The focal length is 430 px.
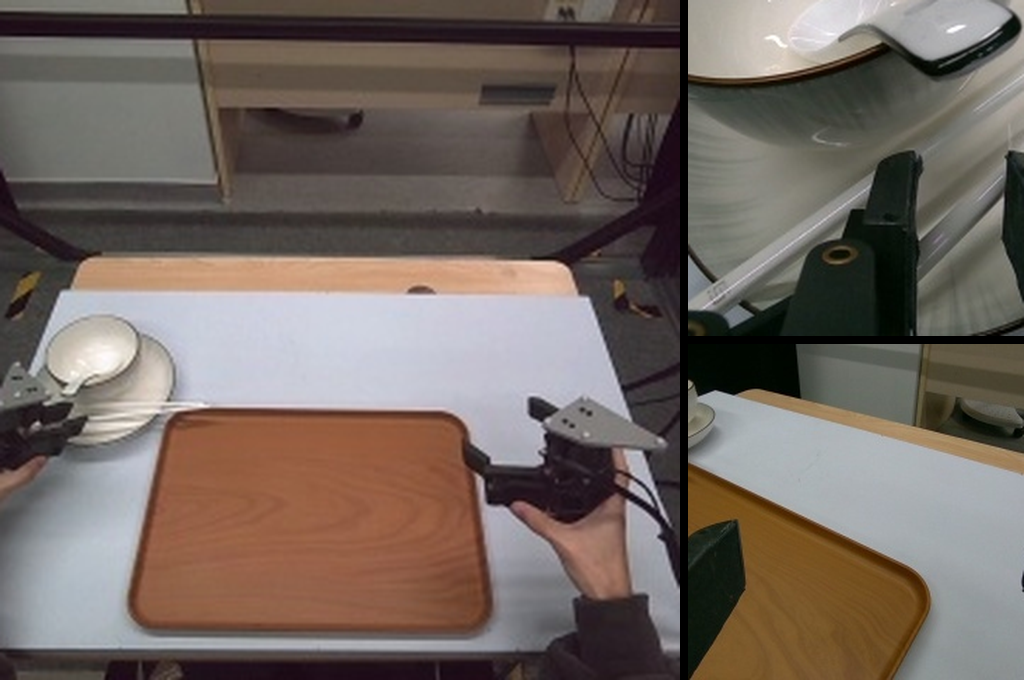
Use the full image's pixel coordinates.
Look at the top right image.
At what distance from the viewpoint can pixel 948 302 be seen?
11.3cm

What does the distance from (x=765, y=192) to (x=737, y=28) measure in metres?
0.06

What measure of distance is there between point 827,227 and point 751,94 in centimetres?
4.5

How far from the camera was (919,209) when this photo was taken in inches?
5.56

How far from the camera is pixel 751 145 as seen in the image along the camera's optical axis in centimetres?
17.2

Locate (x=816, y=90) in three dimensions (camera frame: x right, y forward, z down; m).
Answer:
(-0.008, 0.094, -0.017)

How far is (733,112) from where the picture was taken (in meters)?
0.11

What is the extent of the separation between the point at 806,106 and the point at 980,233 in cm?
6.5

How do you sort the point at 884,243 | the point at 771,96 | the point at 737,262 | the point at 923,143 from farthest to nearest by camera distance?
the point at 923,143, the point at 737,262, the point at 771,96, the point at 884,243

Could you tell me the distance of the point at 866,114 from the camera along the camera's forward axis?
10.6cm

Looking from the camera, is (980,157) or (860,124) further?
(980,157)

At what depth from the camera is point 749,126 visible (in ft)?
0.38

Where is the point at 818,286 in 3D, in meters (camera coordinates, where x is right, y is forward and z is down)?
(-0.005, 0.062, 0.017)

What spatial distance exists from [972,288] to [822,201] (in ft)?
0.21

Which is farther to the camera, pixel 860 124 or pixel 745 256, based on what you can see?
pixel 745 256

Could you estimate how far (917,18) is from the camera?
71mm

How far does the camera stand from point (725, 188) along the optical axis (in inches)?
6.28
